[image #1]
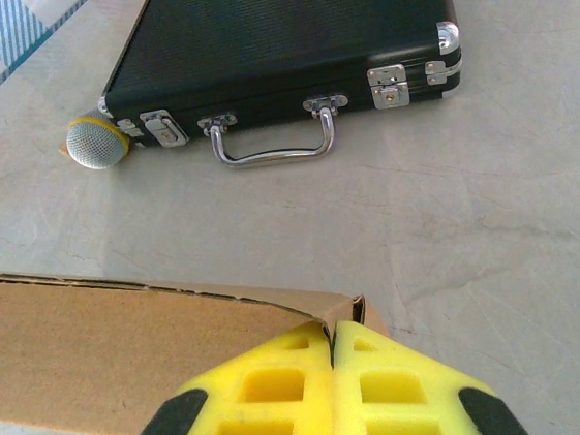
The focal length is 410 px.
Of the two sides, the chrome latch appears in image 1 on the right.
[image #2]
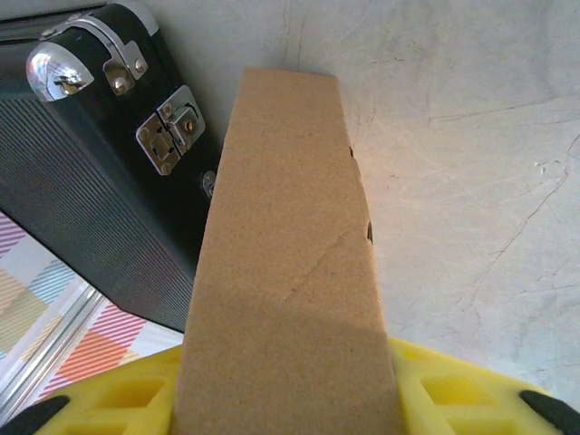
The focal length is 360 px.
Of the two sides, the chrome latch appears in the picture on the left.
